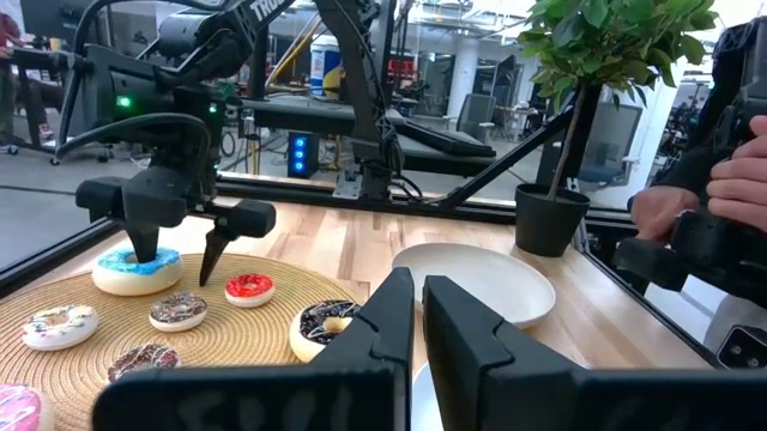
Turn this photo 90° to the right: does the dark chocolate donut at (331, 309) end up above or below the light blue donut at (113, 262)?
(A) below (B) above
A
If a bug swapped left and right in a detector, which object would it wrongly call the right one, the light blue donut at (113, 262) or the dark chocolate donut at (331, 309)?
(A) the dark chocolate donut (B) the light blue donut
B
